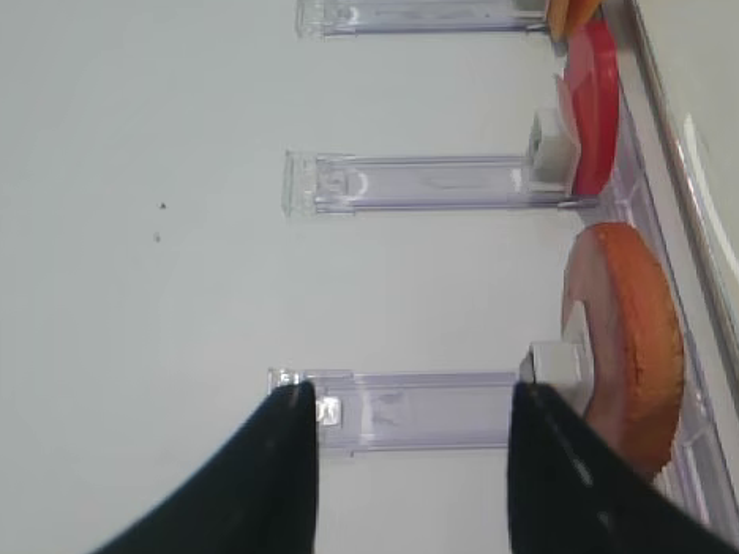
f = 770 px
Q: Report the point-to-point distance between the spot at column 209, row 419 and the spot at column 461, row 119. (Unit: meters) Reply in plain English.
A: That's roughly 0.209 m.
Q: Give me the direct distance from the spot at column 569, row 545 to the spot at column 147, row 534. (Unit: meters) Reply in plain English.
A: It comes to 0.043 m.
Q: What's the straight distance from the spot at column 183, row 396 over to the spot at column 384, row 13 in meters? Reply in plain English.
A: Roughly 0.269 m in a straight line.
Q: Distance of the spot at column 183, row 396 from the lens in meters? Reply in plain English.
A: Its depth is about 0.341 m.
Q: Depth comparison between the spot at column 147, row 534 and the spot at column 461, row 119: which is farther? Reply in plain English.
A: It's the spot at column 461, row 119.
